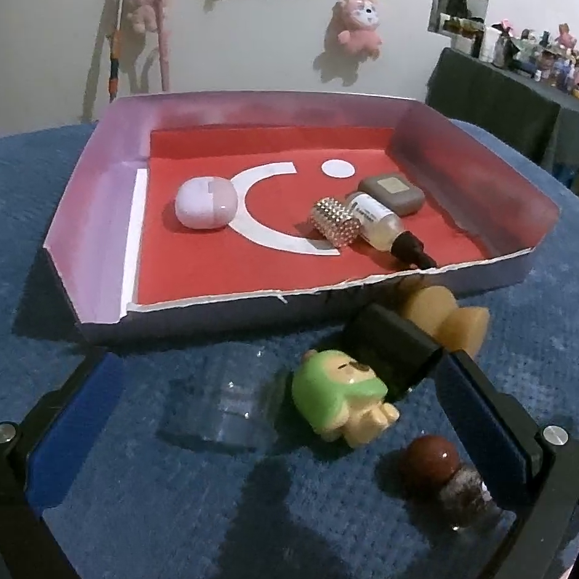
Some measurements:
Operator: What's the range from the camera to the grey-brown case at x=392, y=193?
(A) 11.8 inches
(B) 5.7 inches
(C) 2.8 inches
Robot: A
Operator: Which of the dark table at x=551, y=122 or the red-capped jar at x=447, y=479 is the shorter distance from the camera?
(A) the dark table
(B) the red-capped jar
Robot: B
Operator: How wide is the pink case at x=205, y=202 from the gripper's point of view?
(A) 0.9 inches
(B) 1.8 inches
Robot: B
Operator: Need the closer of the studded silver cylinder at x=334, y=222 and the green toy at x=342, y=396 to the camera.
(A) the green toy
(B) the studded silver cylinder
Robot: A
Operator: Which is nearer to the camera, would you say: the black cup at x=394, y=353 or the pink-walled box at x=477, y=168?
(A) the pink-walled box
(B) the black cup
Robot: B
